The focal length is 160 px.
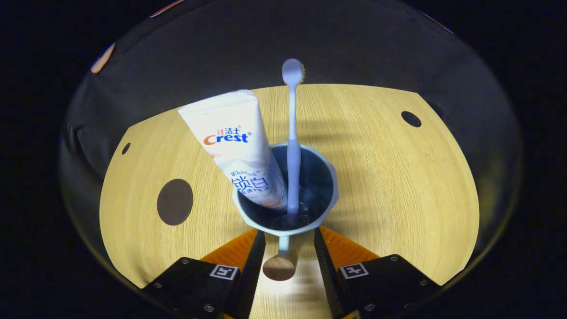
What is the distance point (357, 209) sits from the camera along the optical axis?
16.9 centimetres

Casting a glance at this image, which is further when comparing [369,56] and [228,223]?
[369,56]

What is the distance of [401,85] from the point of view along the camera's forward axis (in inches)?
10.95

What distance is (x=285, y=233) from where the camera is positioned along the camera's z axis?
3.41 inches

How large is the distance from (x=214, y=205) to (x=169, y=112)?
15.26 inches

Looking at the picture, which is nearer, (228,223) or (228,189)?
(228,223)

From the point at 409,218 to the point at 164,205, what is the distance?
385 millimetres

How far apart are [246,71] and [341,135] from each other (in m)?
0.256

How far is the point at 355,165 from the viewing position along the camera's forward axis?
203 millimetres

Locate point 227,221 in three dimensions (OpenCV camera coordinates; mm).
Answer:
(-74, 92, 178)

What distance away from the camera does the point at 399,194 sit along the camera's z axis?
16.8 cm

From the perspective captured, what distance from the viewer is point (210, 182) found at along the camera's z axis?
21.3 centimetres

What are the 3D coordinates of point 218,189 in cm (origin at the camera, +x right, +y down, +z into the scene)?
(-9.3, 4.9, 20.5)

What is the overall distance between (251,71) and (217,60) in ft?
0.278

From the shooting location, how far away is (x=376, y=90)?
0.303 metres

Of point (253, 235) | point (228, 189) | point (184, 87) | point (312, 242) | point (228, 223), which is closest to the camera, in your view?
point (253, 235)

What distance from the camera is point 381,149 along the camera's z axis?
21.2cm

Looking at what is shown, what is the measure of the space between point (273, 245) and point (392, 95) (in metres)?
0.438

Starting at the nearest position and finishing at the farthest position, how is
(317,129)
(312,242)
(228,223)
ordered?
1. (312,242)
2. (228,223)
3. (317,129)

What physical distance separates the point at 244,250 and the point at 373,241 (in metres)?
0.153

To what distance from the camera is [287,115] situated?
0.277m

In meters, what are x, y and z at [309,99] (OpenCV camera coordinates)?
(0.053, -0.143, 0.297)

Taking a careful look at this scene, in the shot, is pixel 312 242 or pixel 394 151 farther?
pixel 394 151
